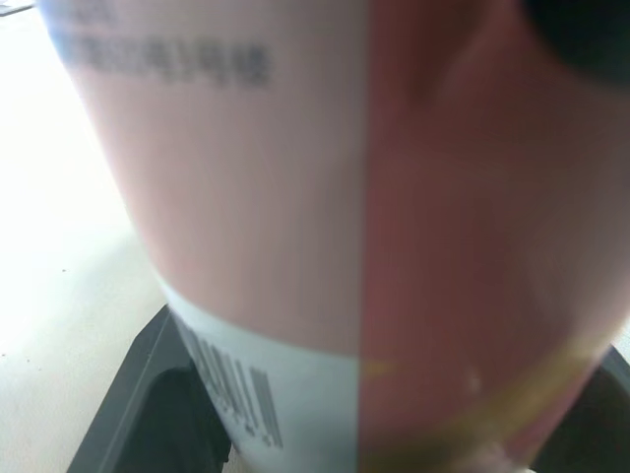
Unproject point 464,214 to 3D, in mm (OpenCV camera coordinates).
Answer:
(19, -3, 49)

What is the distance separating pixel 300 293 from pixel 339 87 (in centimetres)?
2.9

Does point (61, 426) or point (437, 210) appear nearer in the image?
point (437, 210)

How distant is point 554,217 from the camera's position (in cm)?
5.1

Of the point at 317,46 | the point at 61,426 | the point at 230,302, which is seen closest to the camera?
the point at 317,46

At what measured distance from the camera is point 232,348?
0.064 m

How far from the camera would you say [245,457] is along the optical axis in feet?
0.233

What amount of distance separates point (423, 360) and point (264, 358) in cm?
2.5

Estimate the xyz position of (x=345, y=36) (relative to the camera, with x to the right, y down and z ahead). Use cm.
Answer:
(0.3, -2.2, 4.3)

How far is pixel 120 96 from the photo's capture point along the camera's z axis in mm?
67

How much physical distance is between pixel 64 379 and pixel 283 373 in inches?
3.14

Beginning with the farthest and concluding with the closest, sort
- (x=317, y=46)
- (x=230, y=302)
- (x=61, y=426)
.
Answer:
(x=61, y=426) > (x=230, y=302) > (x=317, y=46)

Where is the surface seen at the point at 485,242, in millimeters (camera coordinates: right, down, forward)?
(22, 1, 50)

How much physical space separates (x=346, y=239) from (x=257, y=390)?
0.032 metres

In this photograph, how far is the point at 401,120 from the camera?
0.046 metres

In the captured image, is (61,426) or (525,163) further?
(61,426)

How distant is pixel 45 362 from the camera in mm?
110

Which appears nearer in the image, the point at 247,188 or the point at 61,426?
the point at 247,188

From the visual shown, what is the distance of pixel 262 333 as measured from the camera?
0.203ft

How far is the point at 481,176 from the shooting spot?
0.048 metres

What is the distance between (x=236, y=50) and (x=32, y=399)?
0.351ft

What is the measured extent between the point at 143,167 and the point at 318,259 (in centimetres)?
3.9

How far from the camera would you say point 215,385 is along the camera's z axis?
0.222 ft
